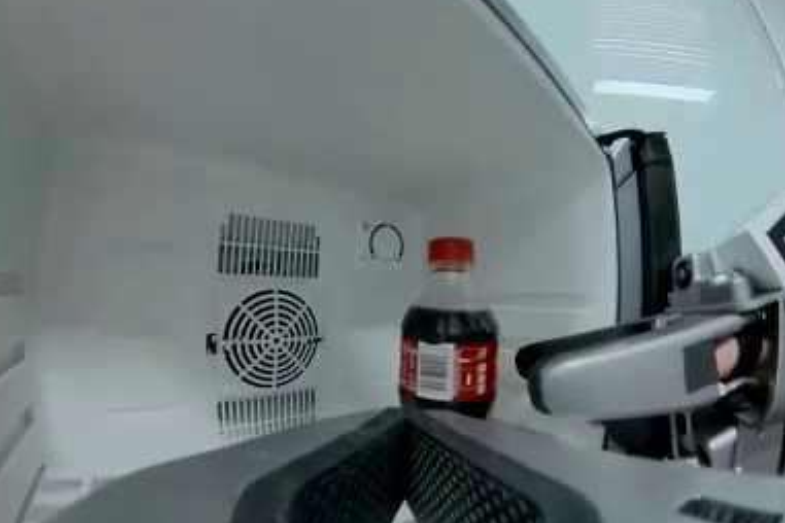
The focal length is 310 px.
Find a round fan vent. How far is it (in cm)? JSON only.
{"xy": [275, 338], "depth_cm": 23.9}
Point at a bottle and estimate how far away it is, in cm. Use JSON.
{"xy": [450, 342], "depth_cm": 16.6}
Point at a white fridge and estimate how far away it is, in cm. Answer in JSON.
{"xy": [155, 114], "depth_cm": 14.1}
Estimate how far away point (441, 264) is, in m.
0.19
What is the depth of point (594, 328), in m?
0.23
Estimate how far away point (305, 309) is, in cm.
26.2
